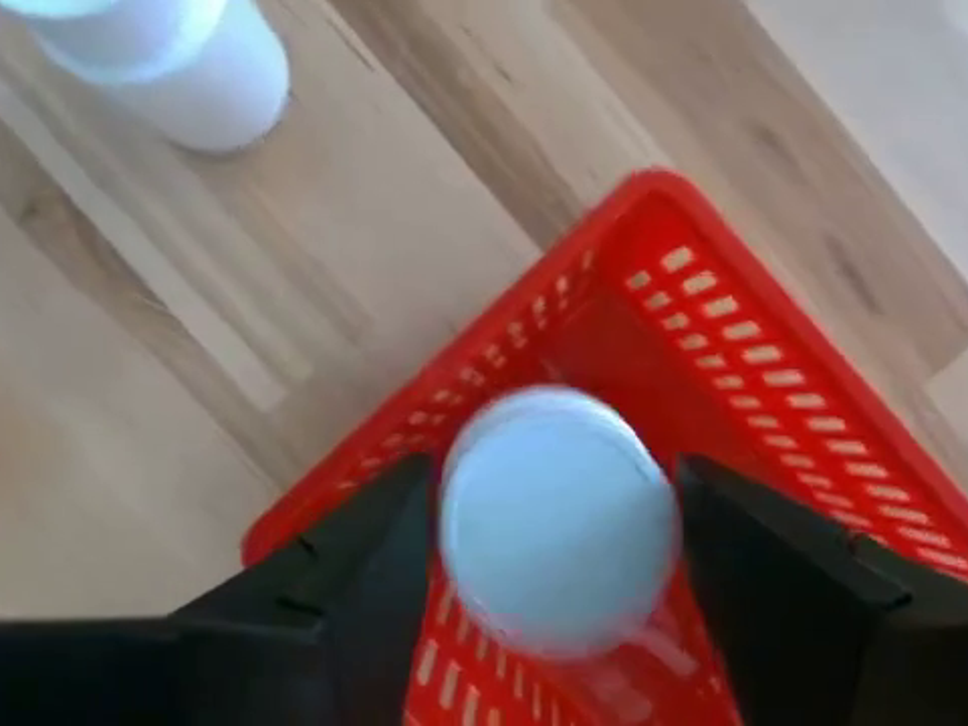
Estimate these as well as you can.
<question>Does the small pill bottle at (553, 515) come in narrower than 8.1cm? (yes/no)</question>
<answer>Yes</answer>
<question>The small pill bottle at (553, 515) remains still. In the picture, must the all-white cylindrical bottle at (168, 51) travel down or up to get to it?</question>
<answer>Down</answer>
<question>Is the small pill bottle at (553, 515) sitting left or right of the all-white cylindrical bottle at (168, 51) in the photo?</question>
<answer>Right</answer>
